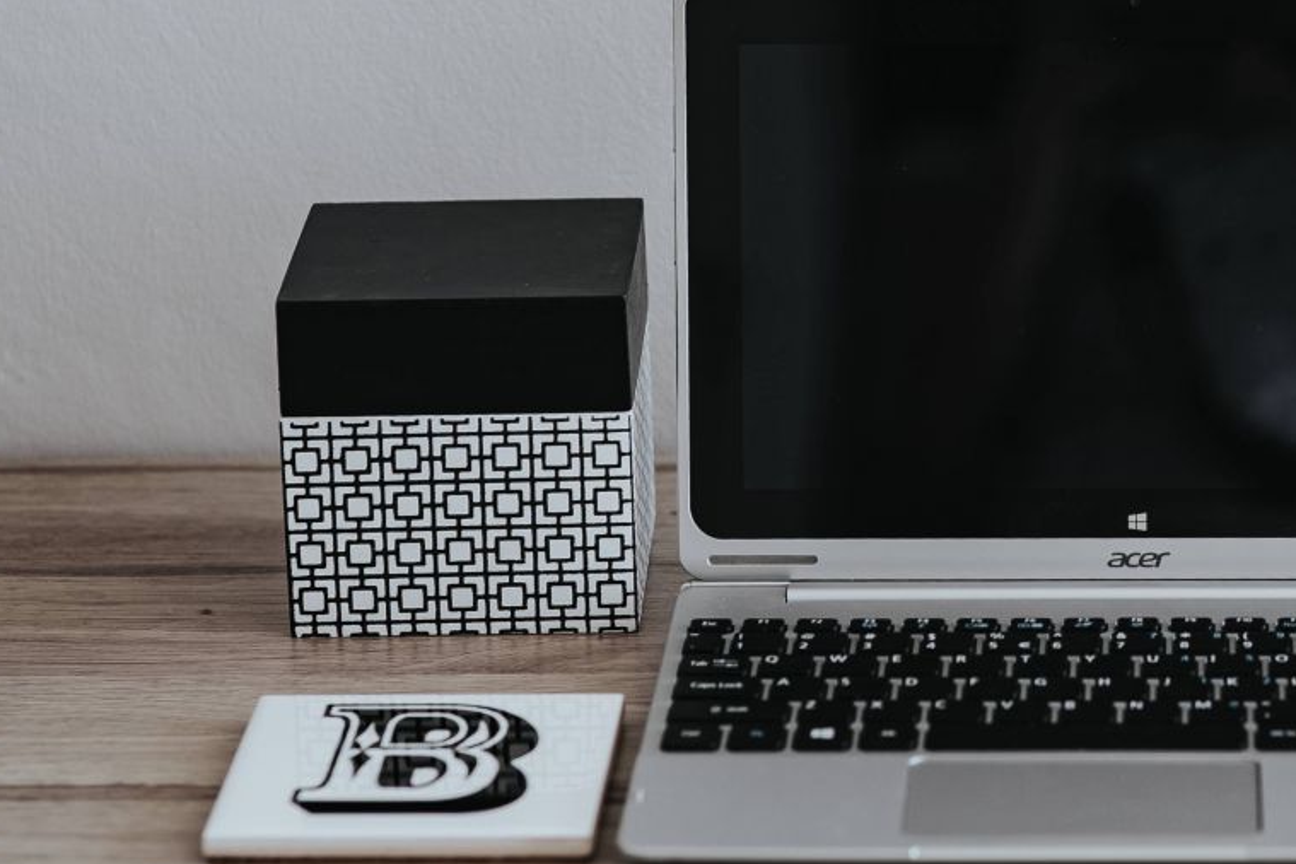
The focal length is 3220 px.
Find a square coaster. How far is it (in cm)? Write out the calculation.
Position in the image: (419, 777)
Endpoints: (219, 794), (608, 764)
Span in the image = sqrt((608 - 219)^2 + (794 - 764)^2) = 390 px
Real span: about 10.3 cm
Distance = focal length * real span / span in the image = 3220 * 10.3 / 390 = 85.0 cm
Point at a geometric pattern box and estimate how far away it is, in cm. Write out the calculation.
Position in the image: (468, 419)
Endpoints: (458, 627), (477, 204)
Span in the image = sqrt((477 - 458)^2 + (627 - 204)^2) = 423 px
Real span: about 12.2 cm
Distance = focal length * real span / span in the image = 3220 * 12.2 / 423 = 92.9 cm
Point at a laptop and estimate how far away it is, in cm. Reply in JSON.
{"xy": [1134, 420], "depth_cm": 92.6}
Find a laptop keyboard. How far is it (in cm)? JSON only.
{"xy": [1141, 683], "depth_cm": 87.4}
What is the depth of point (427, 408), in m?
0.91
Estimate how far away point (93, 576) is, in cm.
97.1
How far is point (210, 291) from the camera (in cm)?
105.3
